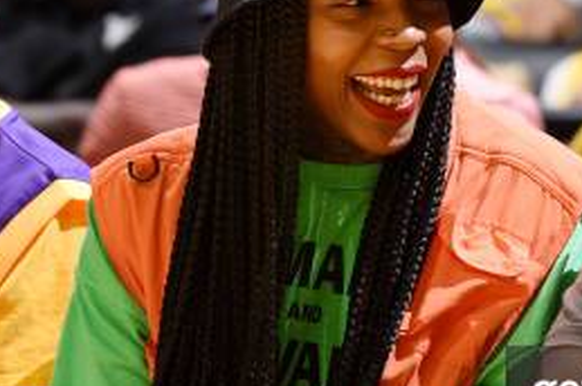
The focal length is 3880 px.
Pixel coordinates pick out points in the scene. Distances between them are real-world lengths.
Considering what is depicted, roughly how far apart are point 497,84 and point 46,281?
243 centimetres

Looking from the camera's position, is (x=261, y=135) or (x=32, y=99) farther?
(x=32, y=99)

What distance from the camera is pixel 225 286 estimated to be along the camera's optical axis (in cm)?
576

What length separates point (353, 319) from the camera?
5704mm

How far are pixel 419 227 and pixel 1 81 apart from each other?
14.7ft

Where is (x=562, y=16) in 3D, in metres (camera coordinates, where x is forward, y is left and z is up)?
(11.16, -0.78, 0.51)

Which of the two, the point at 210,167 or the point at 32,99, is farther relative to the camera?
the point at 32,99

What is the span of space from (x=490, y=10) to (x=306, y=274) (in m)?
5.51

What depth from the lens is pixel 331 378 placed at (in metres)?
5.72

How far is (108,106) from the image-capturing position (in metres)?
8.64

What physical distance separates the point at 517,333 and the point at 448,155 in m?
0.35

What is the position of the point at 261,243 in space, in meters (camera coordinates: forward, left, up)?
(5.73, 0.04, -0.07)

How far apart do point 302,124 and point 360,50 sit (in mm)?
166

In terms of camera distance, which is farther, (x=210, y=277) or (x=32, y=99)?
(x=32, y=99)

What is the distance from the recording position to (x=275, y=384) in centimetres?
575

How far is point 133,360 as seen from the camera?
5852 mm

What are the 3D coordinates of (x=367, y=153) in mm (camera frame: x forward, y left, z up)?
(5886, -116, 60)

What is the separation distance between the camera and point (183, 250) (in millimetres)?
5779

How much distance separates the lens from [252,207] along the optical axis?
5.76m

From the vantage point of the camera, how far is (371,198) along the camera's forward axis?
584 cm

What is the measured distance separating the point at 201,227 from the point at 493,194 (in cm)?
44
